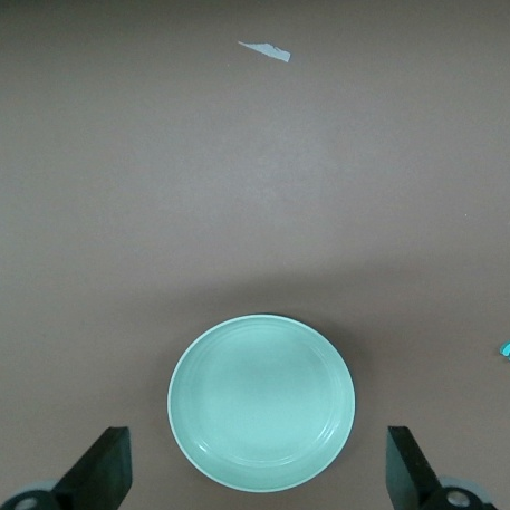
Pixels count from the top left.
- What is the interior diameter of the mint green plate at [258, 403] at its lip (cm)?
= 19
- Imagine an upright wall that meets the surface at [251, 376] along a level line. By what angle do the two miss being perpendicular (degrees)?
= 1
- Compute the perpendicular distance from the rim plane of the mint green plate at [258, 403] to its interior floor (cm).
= 2
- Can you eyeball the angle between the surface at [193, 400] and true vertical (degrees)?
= 63
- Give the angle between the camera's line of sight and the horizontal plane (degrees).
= 85
